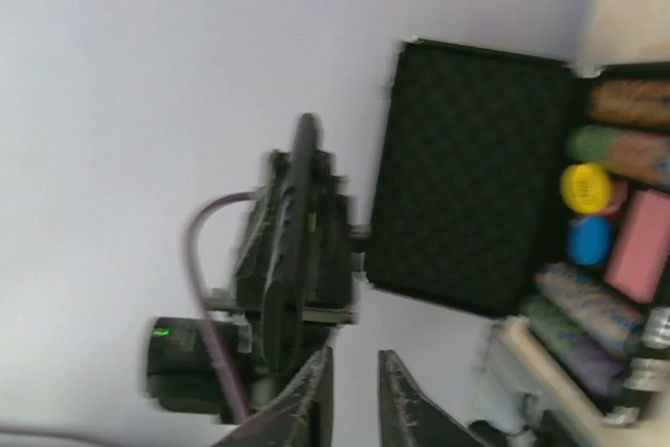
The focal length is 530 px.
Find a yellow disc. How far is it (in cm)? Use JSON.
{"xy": [584, 178], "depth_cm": 53.0}
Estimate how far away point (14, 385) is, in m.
0.756
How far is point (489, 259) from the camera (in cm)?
63.9
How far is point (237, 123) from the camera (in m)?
0.669
